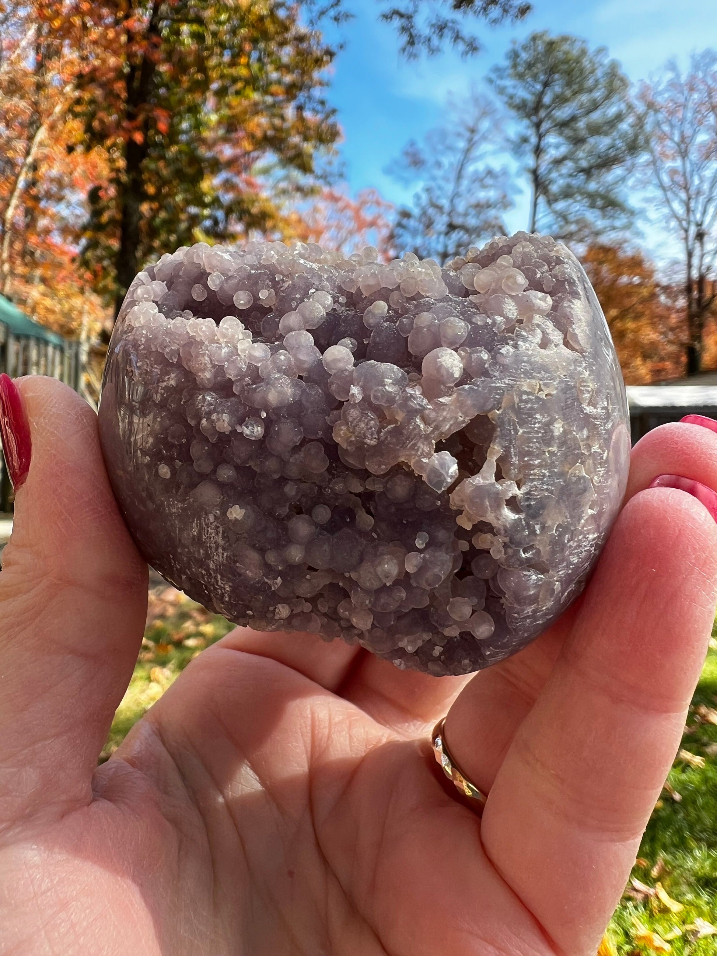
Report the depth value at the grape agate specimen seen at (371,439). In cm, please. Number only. 10.6
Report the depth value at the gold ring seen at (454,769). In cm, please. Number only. 14.1
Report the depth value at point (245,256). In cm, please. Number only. 11.9
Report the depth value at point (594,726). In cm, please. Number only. 11.8
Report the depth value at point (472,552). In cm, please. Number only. 11.2
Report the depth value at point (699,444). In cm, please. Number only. 12.5
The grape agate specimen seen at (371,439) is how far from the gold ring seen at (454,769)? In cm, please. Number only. 6.4
